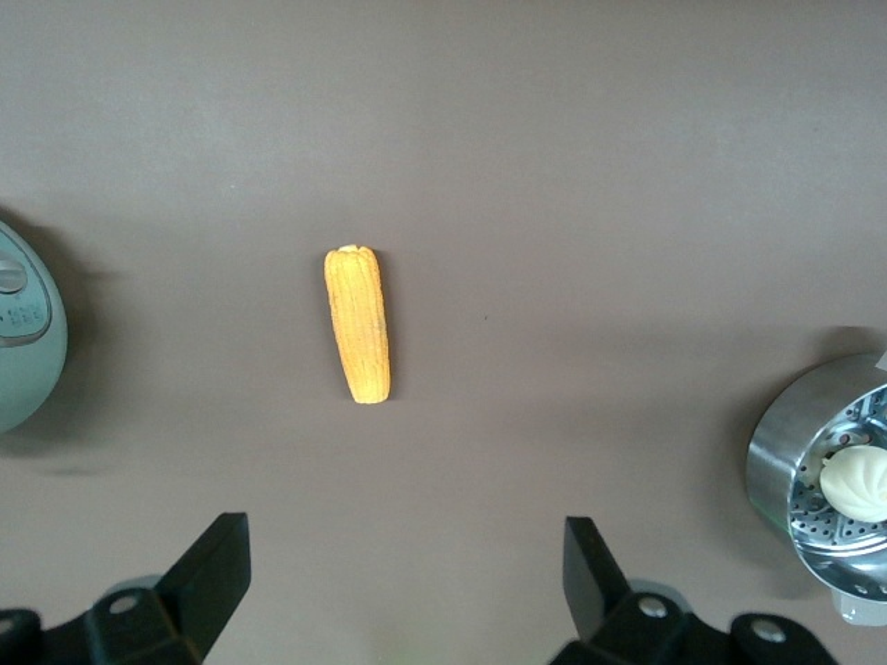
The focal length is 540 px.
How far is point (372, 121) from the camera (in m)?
0.500
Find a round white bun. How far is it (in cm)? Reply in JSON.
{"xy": [857, 484], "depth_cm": 54.0}
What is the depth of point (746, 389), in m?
0.557
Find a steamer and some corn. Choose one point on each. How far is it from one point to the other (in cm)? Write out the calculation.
Steamer: at (819, 478), depth ~ 57.6 cm
Corn: at (358, 326), depth ~ 49.9 cm
Difference across the image ~ 51.3 cm
Depth difference = 57.6 - 49.9 = 7.7 cm
Distance = sqrt(difference across the image**2 + depth difference**2) = sqrt(51.3**2 + 7.7**2) = 51.9 cm
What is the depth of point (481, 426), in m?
0.568
